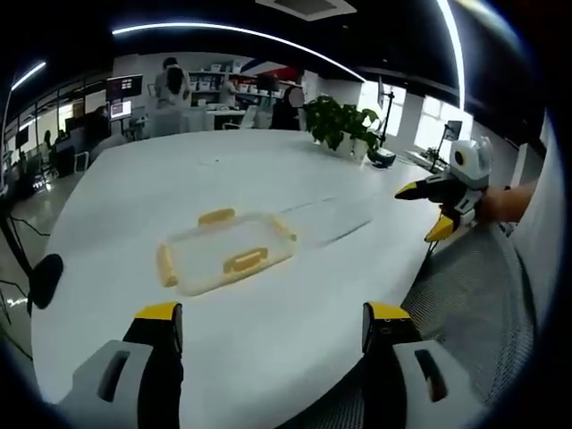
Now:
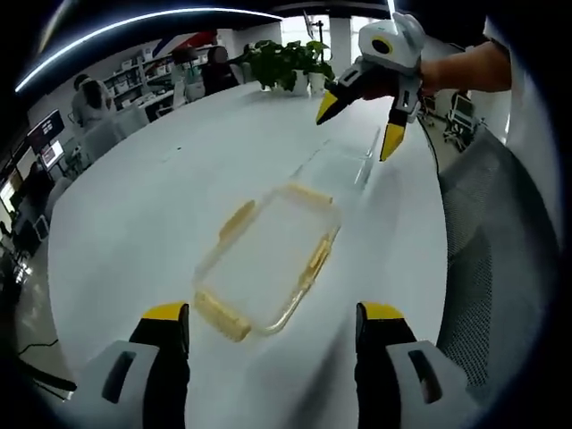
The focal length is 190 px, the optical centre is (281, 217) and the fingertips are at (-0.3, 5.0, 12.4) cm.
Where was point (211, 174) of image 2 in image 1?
[226, 187]
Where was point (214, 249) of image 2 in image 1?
[190, 229]
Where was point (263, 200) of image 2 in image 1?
[243, 215]
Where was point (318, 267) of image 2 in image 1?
[247, 271]
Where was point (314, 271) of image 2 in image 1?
[240, 269]
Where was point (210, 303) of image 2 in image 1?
[165, 256]
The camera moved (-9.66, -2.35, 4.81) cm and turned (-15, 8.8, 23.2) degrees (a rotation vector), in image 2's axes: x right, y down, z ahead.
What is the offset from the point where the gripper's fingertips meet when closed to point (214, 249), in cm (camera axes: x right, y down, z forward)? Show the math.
Match in image 1: (190, 229)
Lens distortion: too large to triangulate
Depth ≈ 21.5 cm
Right of the camera ≈ -8.1 cm
Down from the camera ≈ 3.9 cm
Offset = (right, down, depth) - fingertips = (-8.1, 3.9, 21.5) - (-0.3, 5.0, 12.4) = (-7.8, -1.1, 9.1) cm
If I closed now, would that point be between the fingertips? no
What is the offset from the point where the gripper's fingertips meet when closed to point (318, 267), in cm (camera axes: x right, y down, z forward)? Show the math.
Match in image 1: (247, 271)
Lens distortion: small
Without the rotation = (247, 271) rotated by (15, -8.8, -23.2) degrees = (233, 237)
Shift in x = 233 - 318 = -85 px
Pixels from centre = 233 - 281 = -48 px
Depth = (focal length × move right - pixels from centre × move ahead) / shift = (190 × (-9.66) - (-48) × 4.81) / (-85) = (-1835.4 - (-230.88)) / (-85) = -1604.52 / (-85) = 18.9 cm
Right of the camera ≈ 3.8 cm
Down from the camera ≈ 5.2 cm
Offset = (right, down, depth) - fingertips = (3.8, 5.2, 18.9) - (-0.3, 5.0, 12.4) = (4.1, 0.2, 6.5) cm
If I closed now, would that point be between the fingertips? no
